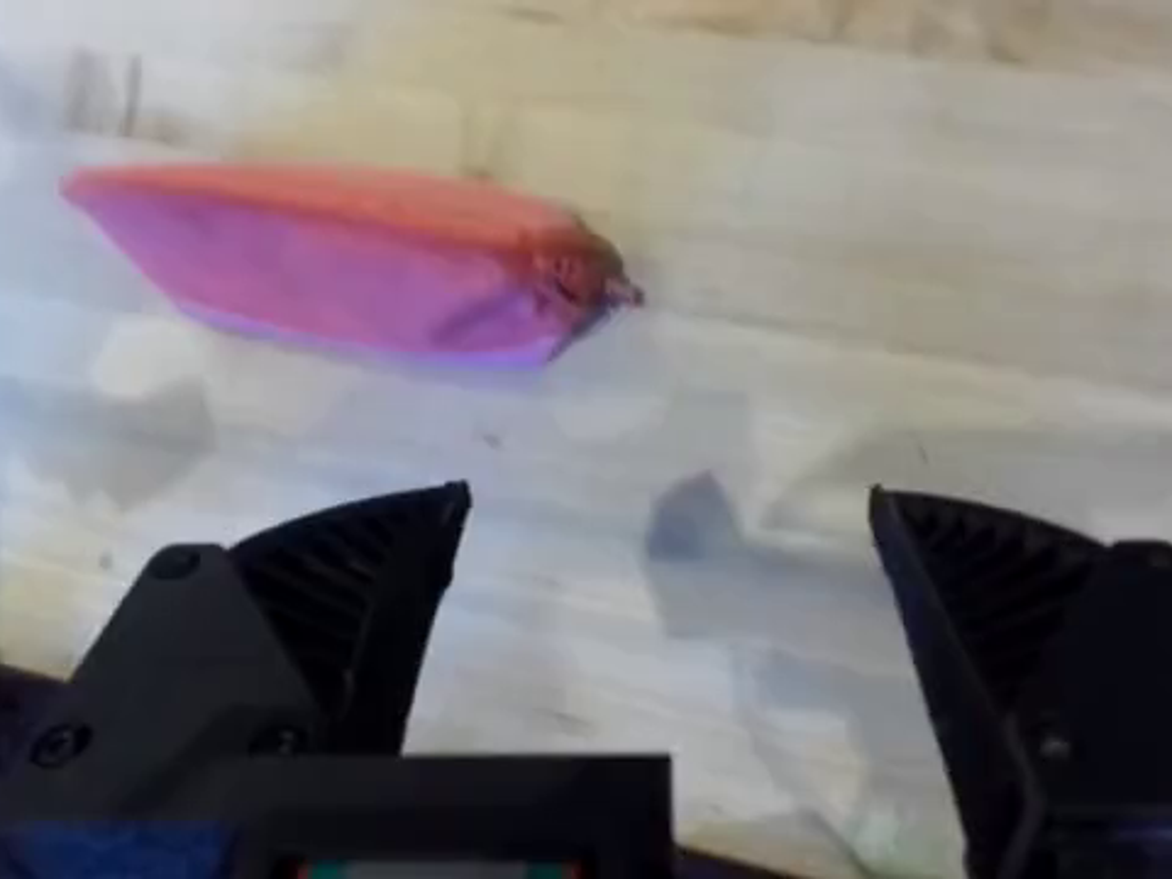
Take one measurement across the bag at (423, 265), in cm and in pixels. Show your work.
Real size: about 23.5 cm
Endpoints: (99, 228), (635, 290)
Size in the image = sqrt((635 - 99)^2 + (290 - 228)^2) = 540 px
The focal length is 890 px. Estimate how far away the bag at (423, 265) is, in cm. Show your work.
Distance = focal length * real size / size in the image = 890 * 23.5 / 540 = 38.7 cm
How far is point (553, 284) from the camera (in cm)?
36.9
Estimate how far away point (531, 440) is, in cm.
43.0
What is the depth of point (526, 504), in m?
0.429
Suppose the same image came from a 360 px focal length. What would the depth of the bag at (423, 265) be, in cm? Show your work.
Distance = focal length * real size / size in the image = 360 * 23.5 / 540 = 15.7 cm
